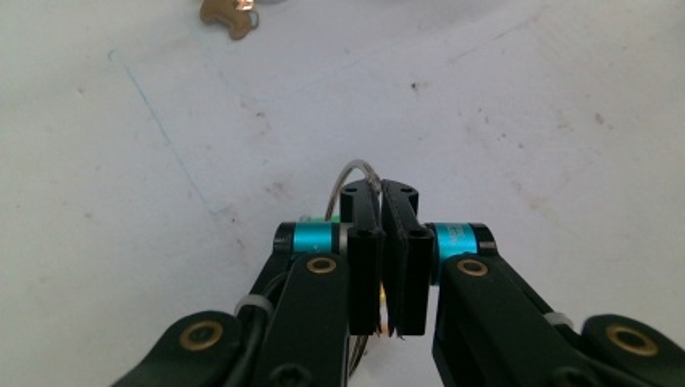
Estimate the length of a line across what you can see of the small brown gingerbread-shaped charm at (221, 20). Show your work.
Actual span ≈ 4.0 cm
Edge pixels: (202, 20), (257, 20)
Span in the image = 257 − 202 = 55 px
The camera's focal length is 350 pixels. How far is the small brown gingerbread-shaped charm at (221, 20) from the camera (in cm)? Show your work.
Depth = focal length × actual span ÷ span in the image = 350 × 4.0 ÷ 55 = 25.5 cm
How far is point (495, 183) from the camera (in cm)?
24.0
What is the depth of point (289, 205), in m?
0.221
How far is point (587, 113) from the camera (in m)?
0.267
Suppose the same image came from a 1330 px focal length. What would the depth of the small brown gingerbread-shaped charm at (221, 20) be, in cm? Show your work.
Depth = focal length × actual span ÷ span in the image = 1330 × 4.0 ÷ 55 = 96.7 cm
